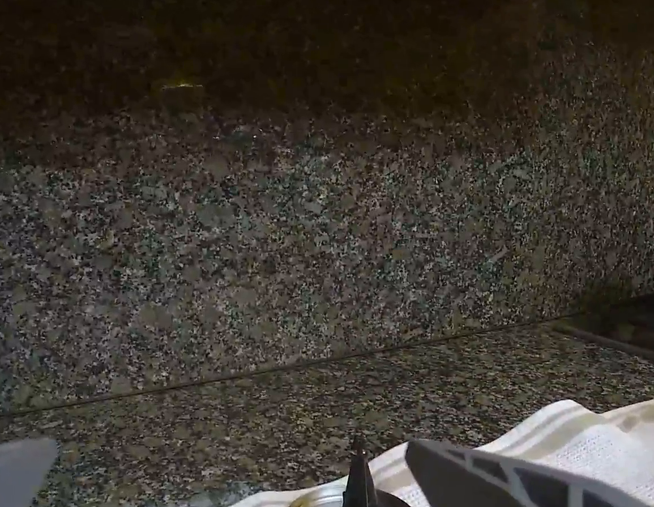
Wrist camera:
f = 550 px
From the camera's viewpoint, the closer of the spot at pixel [105, 197] and the spot at pixel [1, 505] is the spot at pixel [1, 505].
From the viewpoint of this photo, the spot at pixel [311, 47] is 61.8cm away.
Looking at the spot at pixel [547, 387] and the spot at pixel [520, 354], the one further back is the spot at pixel [520, 354].
The straight-line distance between the spot at pixel [547, 387] and the spot at pixel [520, 354] is 10.9cm.
The spot at pixel [565, 330] has a depth from the camera of 78.4cm.
